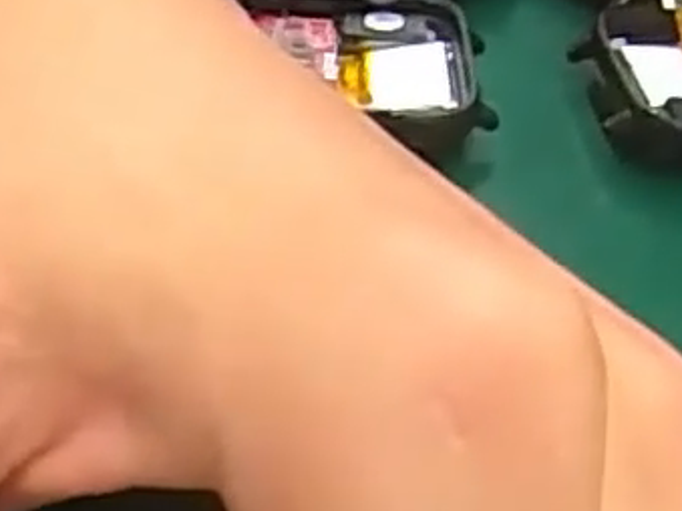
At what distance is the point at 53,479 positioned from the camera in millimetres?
110

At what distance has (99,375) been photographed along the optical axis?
0.343 feet

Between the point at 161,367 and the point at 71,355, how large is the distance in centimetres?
1.0

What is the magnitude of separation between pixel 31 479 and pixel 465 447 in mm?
42

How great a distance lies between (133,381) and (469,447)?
0.097 ft

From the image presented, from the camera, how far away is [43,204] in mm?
110

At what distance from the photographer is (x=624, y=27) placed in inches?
9.28

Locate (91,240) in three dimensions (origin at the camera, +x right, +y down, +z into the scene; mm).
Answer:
(-20, -1, 107)

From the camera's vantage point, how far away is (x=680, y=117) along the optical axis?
0.217 m

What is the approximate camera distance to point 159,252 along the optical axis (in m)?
0.102

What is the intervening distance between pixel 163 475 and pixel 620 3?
0.164m

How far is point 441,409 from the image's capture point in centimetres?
8.7

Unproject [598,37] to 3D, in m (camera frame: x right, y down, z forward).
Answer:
(0.047, -0.040, 0.233)

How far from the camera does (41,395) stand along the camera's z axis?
0.108 m

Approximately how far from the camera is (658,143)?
0.711 ft

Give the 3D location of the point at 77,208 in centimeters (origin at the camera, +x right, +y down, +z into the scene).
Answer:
(-2.2, -0.4, 10.9)
